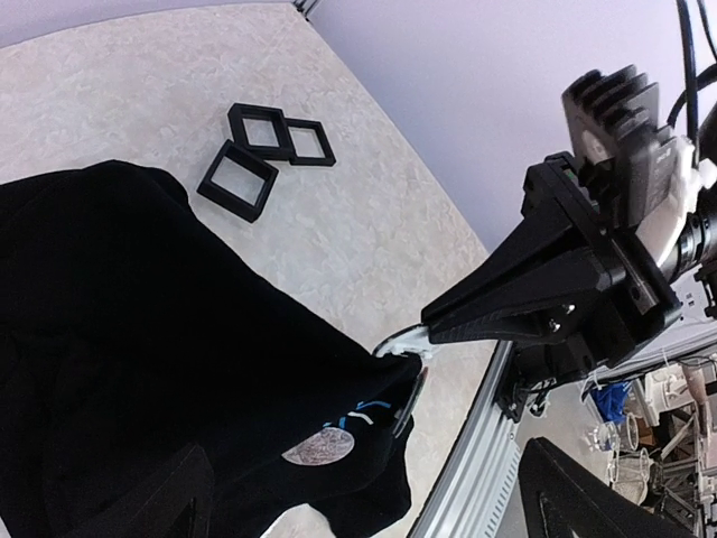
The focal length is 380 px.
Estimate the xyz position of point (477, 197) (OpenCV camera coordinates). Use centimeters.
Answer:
(22.8, -12.9, 72.0)

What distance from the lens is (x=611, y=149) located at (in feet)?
0.301

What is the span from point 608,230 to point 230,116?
0.415 m

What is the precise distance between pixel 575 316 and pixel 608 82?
10.9 cm

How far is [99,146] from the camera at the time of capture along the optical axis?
313 mm

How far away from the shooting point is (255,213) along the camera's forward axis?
0.388 m

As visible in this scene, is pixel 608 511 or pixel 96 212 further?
pixel 96 212

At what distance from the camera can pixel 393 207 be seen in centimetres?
56.3

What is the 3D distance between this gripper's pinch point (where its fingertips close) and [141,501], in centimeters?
5.4

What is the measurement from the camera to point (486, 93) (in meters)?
0.613

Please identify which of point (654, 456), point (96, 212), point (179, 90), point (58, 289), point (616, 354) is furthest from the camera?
point (654, 456)

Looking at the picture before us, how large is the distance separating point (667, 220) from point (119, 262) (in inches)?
13.52

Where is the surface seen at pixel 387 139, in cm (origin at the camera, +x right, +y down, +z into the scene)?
(4.8, -20.8, 62.8)

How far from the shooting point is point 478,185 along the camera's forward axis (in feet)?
2.317

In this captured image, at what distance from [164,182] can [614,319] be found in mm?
359

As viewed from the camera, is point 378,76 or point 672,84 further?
point 378,76

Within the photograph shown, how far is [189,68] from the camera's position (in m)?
0.419

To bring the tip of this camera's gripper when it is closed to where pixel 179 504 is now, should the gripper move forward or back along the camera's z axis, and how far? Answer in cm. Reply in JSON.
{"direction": "back", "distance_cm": 1.8}

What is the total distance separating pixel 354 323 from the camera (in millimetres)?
437

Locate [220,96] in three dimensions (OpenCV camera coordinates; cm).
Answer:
(-16.9, -20.7, 43.4)

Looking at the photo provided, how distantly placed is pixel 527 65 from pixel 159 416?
0.684 meters

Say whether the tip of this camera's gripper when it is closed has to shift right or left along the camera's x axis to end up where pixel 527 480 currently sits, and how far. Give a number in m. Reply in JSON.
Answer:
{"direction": "right", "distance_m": 0.046}

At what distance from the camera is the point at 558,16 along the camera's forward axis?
48.2 centimetres

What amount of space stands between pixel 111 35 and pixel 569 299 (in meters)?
0.531

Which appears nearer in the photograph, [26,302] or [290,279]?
[26,302]

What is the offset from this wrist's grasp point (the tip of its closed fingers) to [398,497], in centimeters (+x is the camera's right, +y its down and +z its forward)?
(4.3, 19.5, 27.8)

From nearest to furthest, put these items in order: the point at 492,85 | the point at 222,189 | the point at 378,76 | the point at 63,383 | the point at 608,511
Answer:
the point at 608,511
the point at 63,383
the point at 222,189
the point at 492,85
the point at 378,76
